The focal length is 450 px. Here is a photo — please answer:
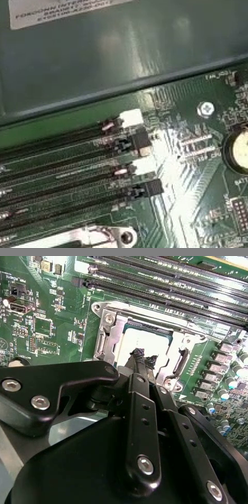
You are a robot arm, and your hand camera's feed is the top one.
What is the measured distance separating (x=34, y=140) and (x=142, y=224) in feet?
0.20

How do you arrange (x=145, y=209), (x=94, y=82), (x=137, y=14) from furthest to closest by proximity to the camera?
1. (x=145, y=209)
2. (x=94, y=82)
3. (x=137, y=14)

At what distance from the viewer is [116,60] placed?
157 mm

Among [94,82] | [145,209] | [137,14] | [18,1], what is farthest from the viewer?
[145,209]

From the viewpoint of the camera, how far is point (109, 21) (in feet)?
0.38

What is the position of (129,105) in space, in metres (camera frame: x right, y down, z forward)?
(0.002, -0.008, 0.209)

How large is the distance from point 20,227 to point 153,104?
8.2cm

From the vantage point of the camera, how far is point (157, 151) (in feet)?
0.69

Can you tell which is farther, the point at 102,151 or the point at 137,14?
the point at 102,151

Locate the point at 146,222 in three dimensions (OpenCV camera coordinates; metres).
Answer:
(0.010, 0.045, 0.202)

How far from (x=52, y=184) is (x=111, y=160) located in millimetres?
28

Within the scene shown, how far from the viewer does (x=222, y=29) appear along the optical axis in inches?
6.45

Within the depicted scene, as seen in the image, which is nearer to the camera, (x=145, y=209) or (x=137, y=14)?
(x=137, y=14)

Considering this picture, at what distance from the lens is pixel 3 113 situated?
0.18 meters

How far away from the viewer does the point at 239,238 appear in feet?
0.69

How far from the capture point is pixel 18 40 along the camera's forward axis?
0.351 ft

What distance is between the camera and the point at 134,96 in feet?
0.69

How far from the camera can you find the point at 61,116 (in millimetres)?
199

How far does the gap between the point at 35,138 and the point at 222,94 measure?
0.295ft

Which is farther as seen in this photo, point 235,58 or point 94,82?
point 235,58

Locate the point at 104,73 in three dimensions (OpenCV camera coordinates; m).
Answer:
(-0.008, -0.019, 0.171)

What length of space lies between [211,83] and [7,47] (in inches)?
5.19

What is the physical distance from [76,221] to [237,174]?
78 mm
